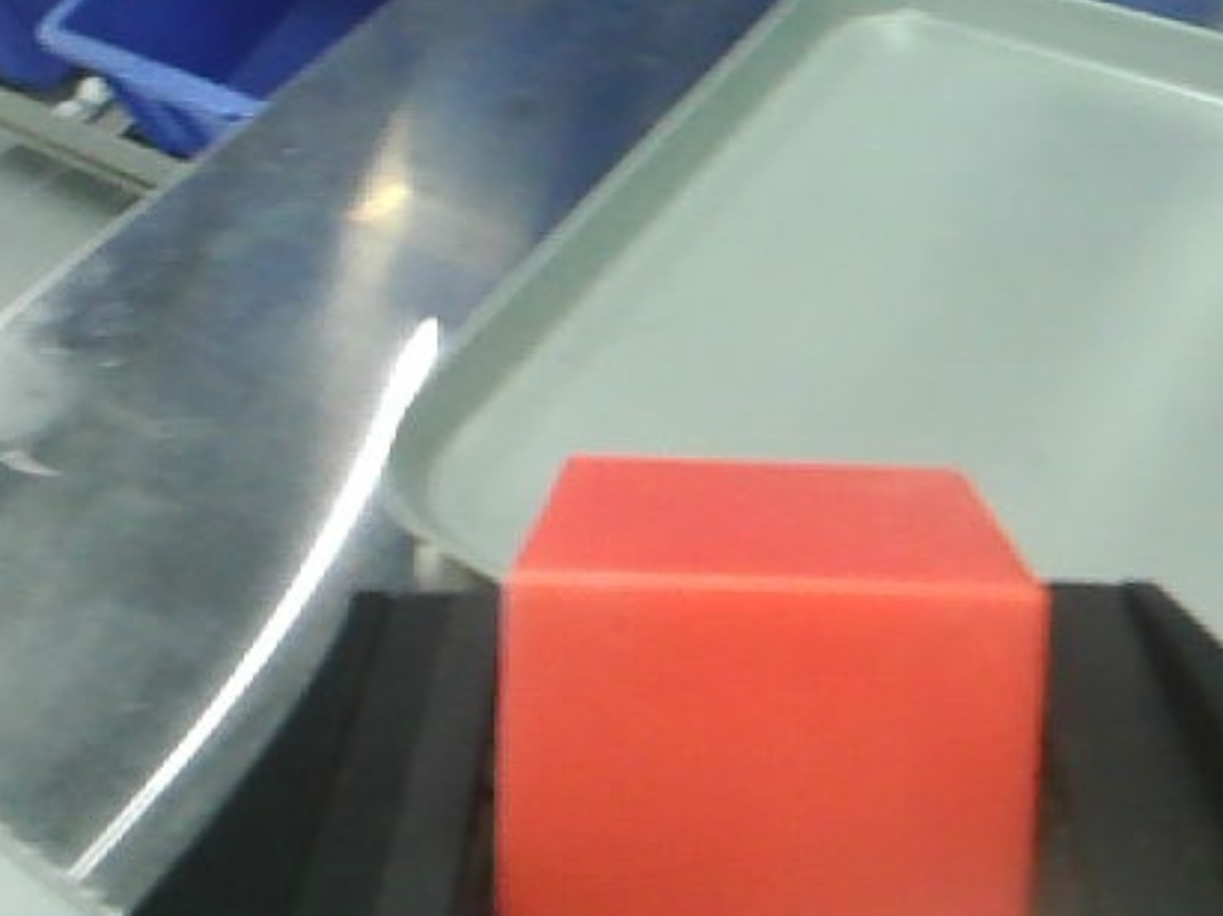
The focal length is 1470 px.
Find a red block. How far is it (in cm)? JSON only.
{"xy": [775, 667], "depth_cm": 9.1}
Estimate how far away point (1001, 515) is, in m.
0.328
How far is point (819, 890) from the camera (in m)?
0.094
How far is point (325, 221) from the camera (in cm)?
42.0
